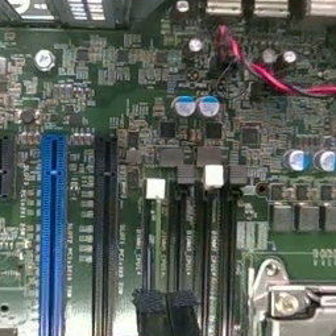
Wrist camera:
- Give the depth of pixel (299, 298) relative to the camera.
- approximately 8 in
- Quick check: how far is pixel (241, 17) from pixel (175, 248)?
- approximately 4 in
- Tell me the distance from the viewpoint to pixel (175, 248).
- approximately 8 in
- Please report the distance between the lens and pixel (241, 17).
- approximately 8 in
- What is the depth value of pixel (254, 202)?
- approximately 8 in
